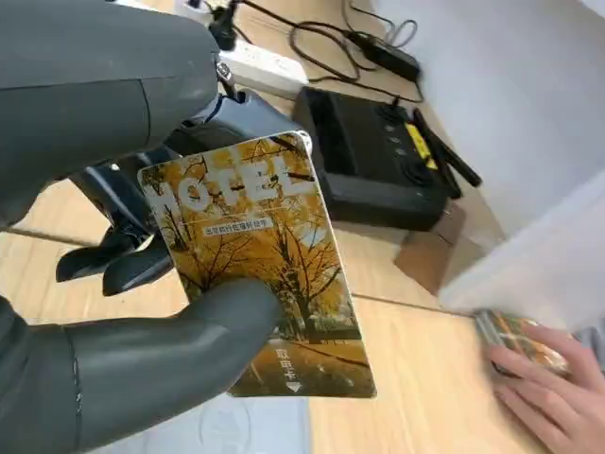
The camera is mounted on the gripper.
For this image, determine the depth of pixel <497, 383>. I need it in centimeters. I'd estimate 34.6 cm.
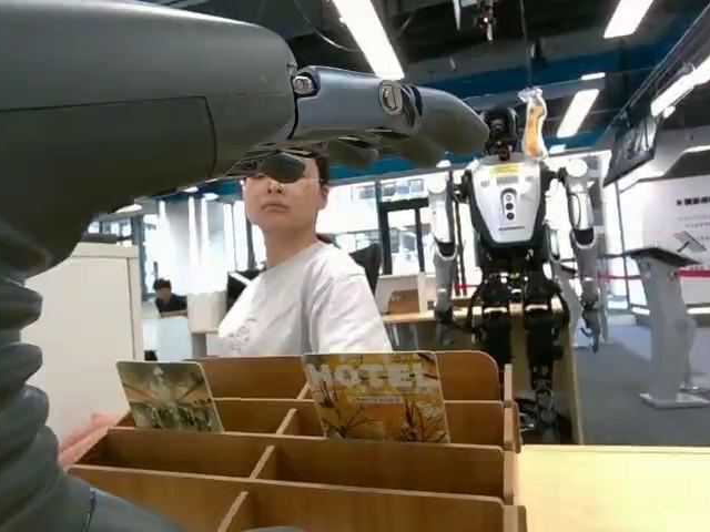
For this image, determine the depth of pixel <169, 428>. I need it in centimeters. I'd estimate 22.3 cm.
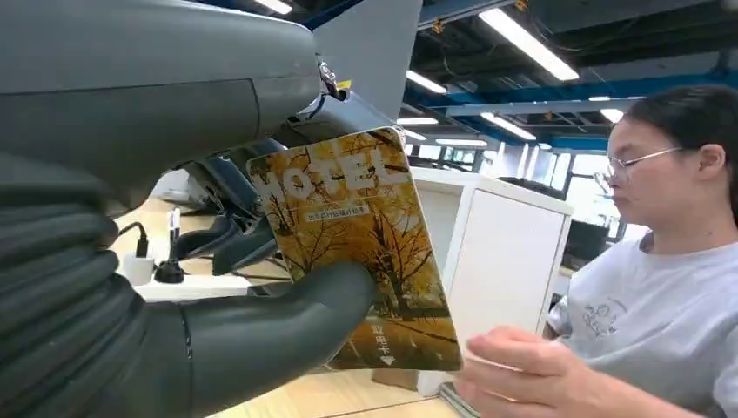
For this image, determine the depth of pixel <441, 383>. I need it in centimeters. I'd estimate 41.3 cm.
